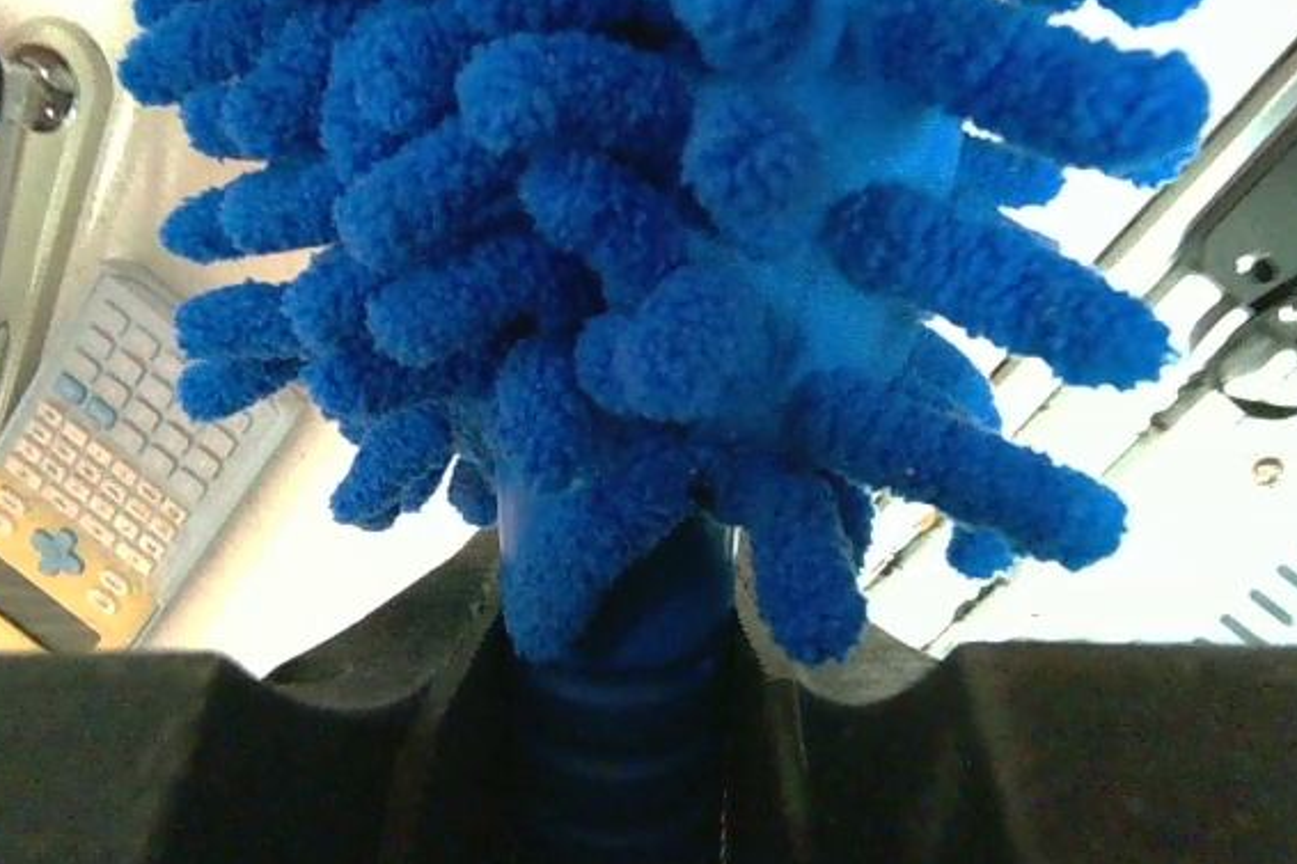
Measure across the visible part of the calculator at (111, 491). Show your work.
Real size ≈ 8.1 cm
Opposite edges: (11, 422), (203, 555)
Size in pixels = sqrt((203 - 11)^2 + (555 - 422)^2) = 234 px
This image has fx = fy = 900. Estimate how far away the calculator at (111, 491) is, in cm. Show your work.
Distance from the camera = focal length * real size / size in pixels = 900 * 8.1 / 234 = 31.2 cm
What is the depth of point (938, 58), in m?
0.061
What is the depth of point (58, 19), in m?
0.286
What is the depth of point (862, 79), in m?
0.065
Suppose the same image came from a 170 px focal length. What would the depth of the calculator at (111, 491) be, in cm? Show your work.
Distance from the camera = focal length * real size / size in pixels = 170 * 8.1 / 234 = 5.9 cm
